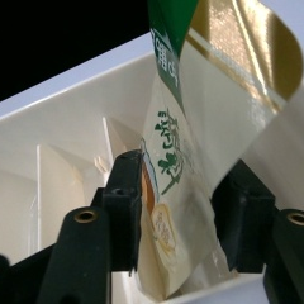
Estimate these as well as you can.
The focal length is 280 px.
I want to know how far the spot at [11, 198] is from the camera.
About 0.234 meters.

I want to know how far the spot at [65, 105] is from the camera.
About 0.197 meters.

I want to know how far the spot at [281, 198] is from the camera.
About 0.196 meters.

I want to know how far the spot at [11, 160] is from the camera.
About 0.224 meters.

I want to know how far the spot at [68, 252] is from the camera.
About 0.057 meters.

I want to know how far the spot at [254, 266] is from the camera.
About 0.079 meters.

